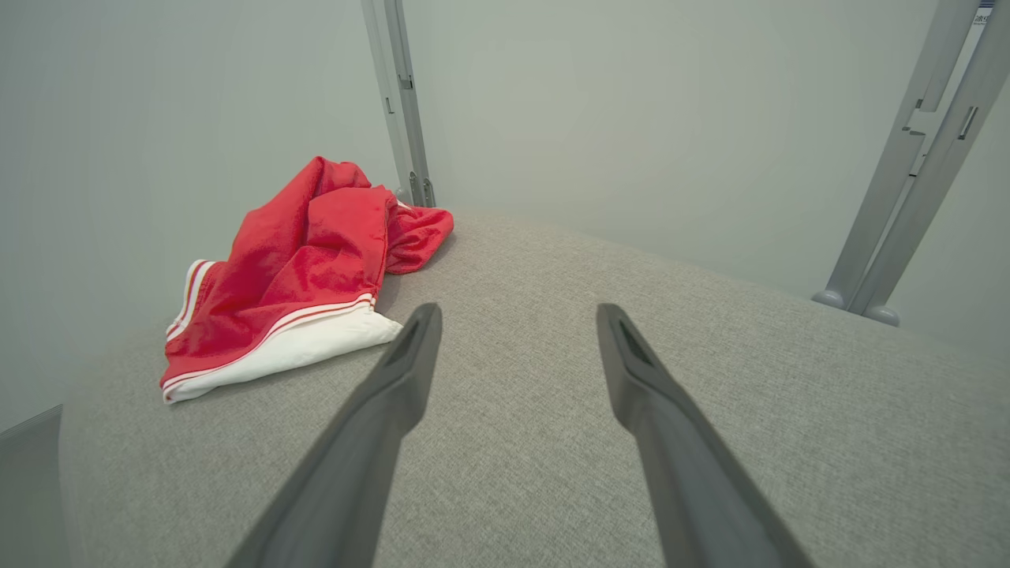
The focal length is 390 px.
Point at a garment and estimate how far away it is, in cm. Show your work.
Pixel: (278, 314)
Opposite edges: (185, 399), (400, 202)
Span in pixels = sqrt((400 - 185)^2 + (399 - 202)^2) = 292 px
Actual span: about 23.5 cm
Distance from the camera = focal length * actual span / span in pixels = 390 * 23.5 / 292 = 31.4 cm
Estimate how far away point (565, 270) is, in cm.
38.0
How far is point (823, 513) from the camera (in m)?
0.176
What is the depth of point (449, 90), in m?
0.923
